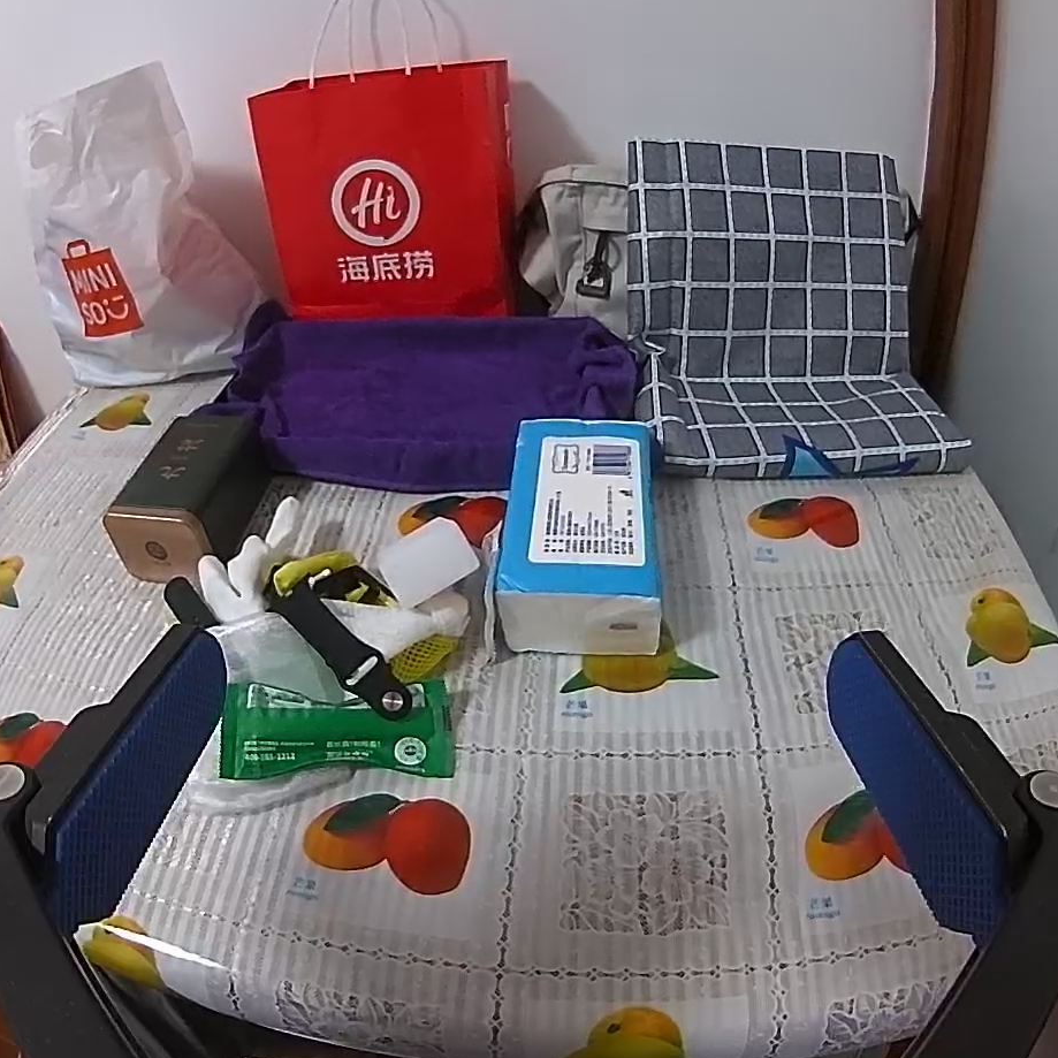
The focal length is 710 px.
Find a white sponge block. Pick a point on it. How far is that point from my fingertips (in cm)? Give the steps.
Where the fingertips would meet: pixel (534, 625), depth ≈ 12.9 cm
White sponge block: pixel (433, 557), depth ≈ 38.7 cm
Ahead = object depth - fingertip depth = 38.7 - 12.9 = 25.8 cm
Right of the fingertips ≈ -5.4 cm
Down from the fingertips ≈ 3.4 cm
Straight-line distance = √(ahead² + right² + down²) = √(25.8² + (-5.4)² + 3.4²) = 26.6 cm
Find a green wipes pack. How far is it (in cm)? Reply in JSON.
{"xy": [273, 729], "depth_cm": 32.9}
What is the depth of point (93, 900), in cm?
5.9
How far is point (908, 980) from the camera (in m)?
0.214
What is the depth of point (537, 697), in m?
0.373
